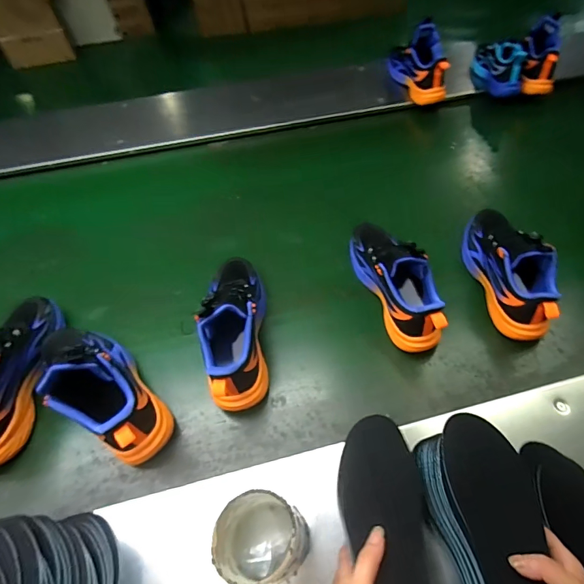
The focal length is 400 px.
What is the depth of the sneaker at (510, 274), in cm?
66.8
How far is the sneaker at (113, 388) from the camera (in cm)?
54.9
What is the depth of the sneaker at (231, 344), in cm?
61.5
